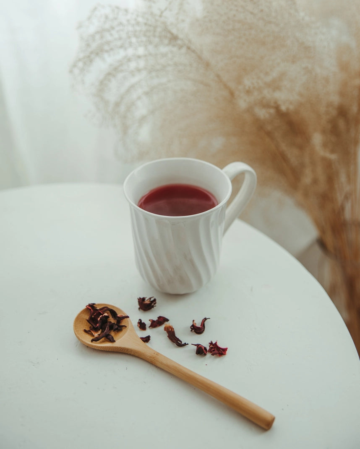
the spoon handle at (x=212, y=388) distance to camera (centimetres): 42.5
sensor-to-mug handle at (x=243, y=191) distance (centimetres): 51.7
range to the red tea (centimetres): 50.3
